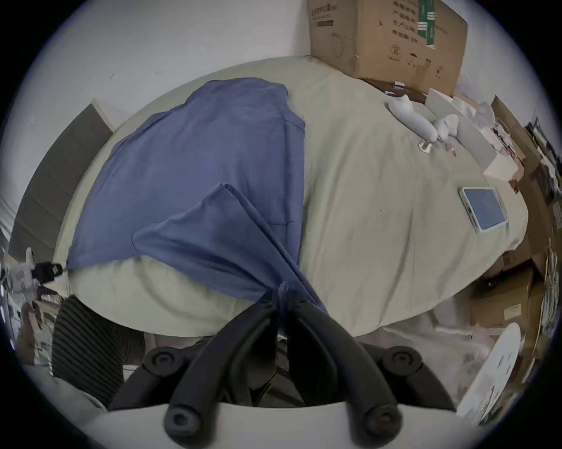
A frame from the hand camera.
Query: What's the distance from my viewpoint to the spot at pixel [249, 96] in cm?
Result: Roughly 29.8cm
Query: The spot at pixel [224, 84] and the spot at pixel [373, 160]: which one is nearer to the camera?
Result: The spot at pixel [373, 160]
Query: How far away from the viewer does the spot at pixel [194, 253] sit in cm?
Result: Roughly 15.7cm
